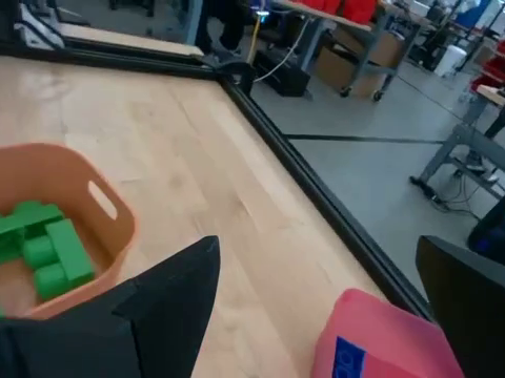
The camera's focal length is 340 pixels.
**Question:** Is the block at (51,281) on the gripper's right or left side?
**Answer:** Left

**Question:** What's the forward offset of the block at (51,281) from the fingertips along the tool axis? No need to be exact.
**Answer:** About 5 in

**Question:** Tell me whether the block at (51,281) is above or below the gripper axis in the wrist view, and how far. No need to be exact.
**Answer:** 4 in down

